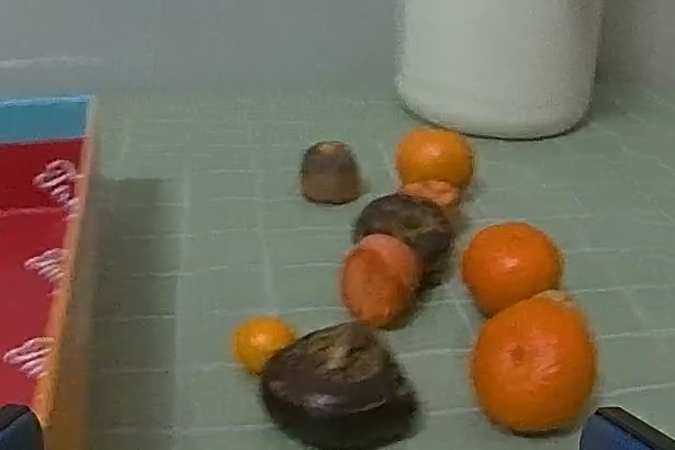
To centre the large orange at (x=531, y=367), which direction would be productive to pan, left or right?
right
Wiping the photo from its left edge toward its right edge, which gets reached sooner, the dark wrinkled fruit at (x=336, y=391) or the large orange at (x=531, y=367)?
the dark wrinkled fruit
